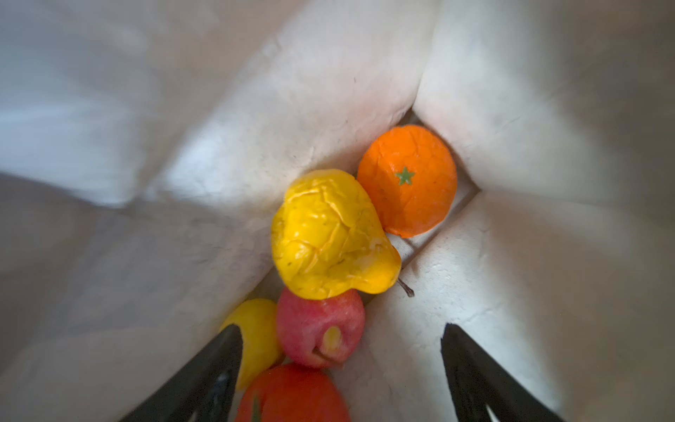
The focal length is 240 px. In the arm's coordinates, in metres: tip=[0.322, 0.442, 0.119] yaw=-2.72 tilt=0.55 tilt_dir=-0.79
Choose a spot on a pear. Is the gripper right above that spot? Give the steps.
Pear: pixel (329, 234)
Going straight down, the gripper lands at: (358, 290)
Error right in the picture ~ -0.007 m
Error up in the picture ~ 0.037 m
Picture right, in the arm's axes = (cos(yaw), sin(yaw)) = (cos(-2.72), sin(-2.72)) = (-0.912, -0.409)
Picture up, in the arm's axes = (-sin(yaw), cos(yaw)) = (0.409, -0.912)
Move = error right * picture right + error up * picture up = -0.007 * (-0.912, -0.409) + 0.037 * (0.409, -0.912) = (0.022, -0.031) m
New position = tip + move = (0.322, 0.442) + (0.022, -0.031) = (0.344, 0.411) m
Distance to move = sqrt(0.022**2 + (-0.031)**2) = 0.038 m
Lined up (within 0.02 m)? 0.038 >= 0.02, so no
